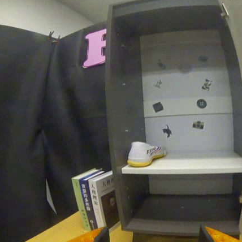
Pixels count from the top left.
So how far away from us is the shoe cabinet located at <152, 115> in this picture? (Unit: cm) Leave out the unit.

71.0

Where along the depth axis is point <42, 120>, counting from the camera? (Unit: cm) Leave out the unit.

106.3

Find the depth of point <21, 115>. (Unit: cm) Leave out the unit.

97.2

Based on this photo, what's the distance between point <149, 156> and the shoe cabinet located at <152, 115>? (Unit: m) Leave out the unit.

0.263

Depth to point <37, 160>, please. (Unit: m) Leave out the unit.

0.980

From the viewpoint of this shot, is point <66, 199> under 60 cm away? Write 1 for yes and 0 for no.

0

